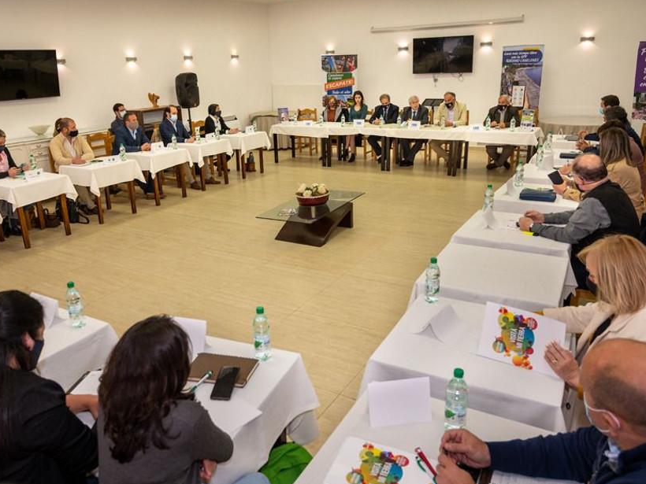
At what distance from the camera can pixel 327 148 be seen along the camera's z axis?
9223 mm

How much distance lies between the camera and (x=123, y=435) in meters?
1.36

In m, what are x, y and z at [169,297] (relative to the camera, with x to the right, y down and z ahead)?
(-1.25, 0.45, 4.31)

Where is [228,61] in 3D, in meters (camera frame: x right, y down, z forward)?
(-2.09, -4.00, 11.69)

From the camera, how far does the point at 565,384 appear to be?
6.44ft

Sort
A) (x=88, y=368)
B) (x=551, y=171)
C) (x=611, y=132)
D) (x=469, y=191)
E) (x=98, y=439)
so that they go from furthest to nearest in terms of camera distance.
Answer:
(x=469, y=191), (x=551, y=171), (x=611, y=132), (x=88, y=368), (x=98, y=439)

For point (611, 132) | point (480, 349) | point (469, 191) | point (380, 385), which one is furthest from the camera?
point (469, 191)

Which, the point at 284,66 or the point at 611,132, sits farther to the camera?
the point at 284,66

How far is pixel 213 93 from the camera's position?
11347 millimetres

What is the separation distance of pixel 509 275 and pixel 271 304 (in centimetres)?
191

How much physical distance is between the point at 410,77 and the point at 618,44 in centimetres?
383

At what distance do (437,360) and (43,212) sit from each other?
561 cm

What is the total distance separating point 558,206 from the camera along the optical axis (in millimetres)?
4146

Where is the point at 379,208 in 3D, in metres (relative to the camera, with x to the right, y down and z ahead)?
(0.71, -0.43, 6.66)

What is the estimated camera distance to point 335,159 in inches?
396

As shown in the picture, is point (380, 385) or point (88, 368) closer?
point (380, 385)

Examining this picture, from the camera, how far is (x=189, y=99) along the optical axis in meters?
10.1

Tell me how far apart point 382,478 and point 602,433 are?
59 cm

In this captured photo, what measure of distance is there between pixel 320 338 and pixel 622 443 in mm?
2558

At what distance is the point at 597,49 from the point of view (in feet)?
31.6

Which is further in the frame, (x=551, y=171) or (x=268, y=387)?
(x=551, y=171)

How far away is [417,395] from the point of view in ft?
5.72

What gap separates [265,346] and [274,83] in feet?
38.8
